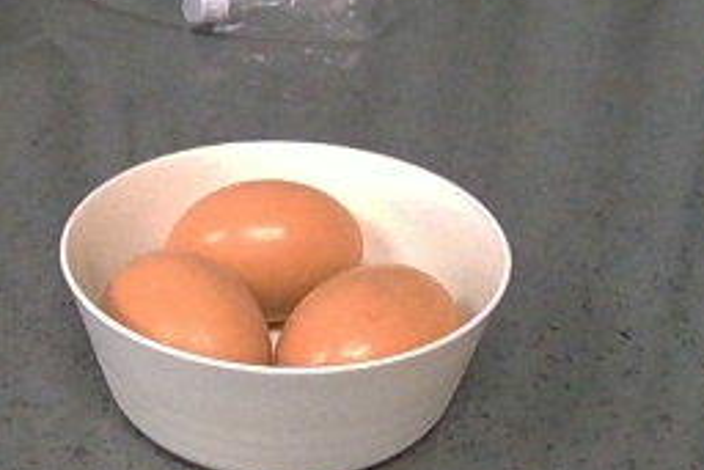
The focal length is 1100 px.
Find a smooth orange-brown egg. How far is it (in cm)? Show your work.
Pixel: (372, 311)
Edge pixels: (281, 334), (447, 293)
Apparent size = sqrt((447 - 281)^2 + (334 - 293)^2) = 171 px
Physical size ≈ 4.4 cm
Depth = focal length * physical size / apparent size = 1100 * 4.4 / 171 = 28.3 cm
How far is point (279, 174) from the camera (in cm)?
33.7
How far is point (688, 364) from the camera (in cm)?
32.2
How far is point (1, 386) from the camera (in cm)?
31.1
